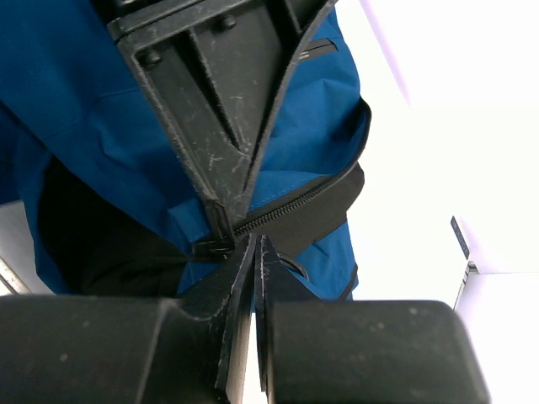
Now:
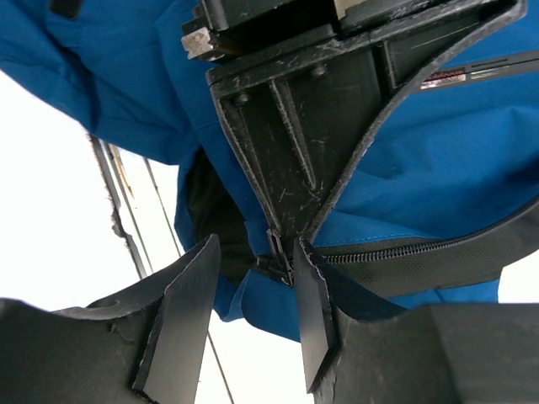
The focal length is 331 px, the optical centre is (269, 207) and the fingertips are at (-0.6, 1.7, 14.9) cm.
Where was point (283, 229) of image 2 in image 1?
[220, 199]
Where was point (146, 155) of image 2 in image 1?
out of view
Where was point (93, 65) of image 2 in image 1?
out of view
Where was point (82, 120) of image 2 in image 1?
out of view
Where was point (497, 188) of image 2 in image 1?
[329, 145]
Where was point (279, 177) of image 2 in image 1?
[204, 143]
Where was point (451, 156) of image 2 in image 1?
[304, 117]
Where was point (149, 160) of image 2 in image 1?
out of view
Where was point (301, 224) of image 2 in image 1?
[236, 187]
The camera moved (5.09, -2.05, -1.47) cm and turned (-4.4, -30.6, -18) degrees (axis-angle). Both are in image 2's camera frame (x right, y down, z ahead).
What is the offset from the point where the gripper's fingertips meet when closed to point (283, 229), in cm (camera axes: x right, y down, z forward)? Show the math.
Match in image 1: (220, 199)
Lens distortion: small
Corrected for the turn = (220, 199) rotated by (4.4, 30.6, 18) degrees = (411, 186)
Parallax in x = 411 - 283 = 128 px
Pixels from centre = 411 - 269 = 142 px
Depth = (focal length * move right - pixels from centre * move ahead) / parallax = (331 * 5.09 - 142 * (-1.47)) / 128 = (1684.79 - (-208.74)) / 128 = 1893.53 / 128 = 14.8 cm
Right of the camera = (x - centre x) * depth / focal length = (283 - 269) * 14.8 / 331 = 0.6 cm
Down from the camera = (y - centre y) * depth / focal length = (229 - 207) * 14.8 / 331 = 1.0 cm
Offset = (right, down, depth) - fingertips = (0.6, 1.0, 14.8) - (-0.6, 1.7, 14.9) = (1.2, -0.7, -0.1) cm
Between the fingers? yes
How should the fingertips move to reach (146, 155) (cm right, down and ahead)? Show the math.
Match in image 1: out of view, so can't triangulate
Depth ≈ 28.5 cm
Right of the camera = (x - centre x) * depth / focal length = (146 - 269) * 28.5 / 331 = -10.6 cm
Down from the camera = (y - centre y) * depth / focal length = (155 - 207) * 28.5 / 331 = -4.5 cm
Offset = (right, down, depth) - fingertips = (-10.6, -4.5, 28.5) - (-0.6, 1.7, 14.9) = (-10.0, -6.2, 13.6) cm
Between the fingers? no
